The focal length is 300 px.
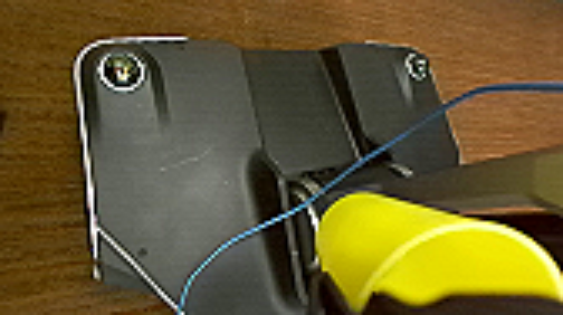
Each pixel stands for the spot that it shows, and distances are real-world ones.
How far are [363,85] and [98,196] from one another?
45.8cm

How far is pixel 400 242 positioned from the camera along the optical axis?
128 millimetres

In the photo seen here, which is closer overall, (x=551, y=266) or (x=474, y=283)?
(x=551, y=266)

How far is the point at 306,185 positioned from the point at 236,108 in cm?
16.4

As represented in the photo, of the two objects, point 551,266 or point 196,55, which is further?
point 196,55

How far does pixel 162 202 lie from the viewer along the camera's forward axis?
0.383 metres

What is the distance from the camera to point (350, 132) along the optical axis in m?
0.553

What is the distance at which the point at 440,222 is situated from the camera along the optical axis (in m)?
0.130

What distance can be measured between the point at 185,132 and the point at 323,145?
231 millimetres

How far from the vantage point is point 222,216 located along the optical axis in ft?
1.314

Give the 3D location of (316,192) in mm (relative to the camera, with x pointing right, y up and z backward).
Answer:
(41, -40, -351)

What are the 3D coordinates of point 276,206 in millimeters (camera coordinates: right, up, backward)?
(-6, -62, -390)

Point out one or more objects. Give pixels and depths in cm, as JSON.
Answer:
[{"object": "yellow bowl", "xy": [420, 253], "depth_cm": 16.7}]

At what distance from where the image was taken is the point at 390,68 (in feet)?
1.970

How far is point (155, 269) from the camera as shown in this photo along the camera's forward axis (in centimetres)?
35.9

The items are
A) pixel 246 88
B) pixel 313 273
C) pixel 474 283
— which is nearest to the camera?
pixel 474 283

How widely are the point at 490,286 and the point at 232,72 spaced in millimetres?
415

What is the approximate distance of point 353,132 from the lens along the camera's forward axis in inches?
21.64
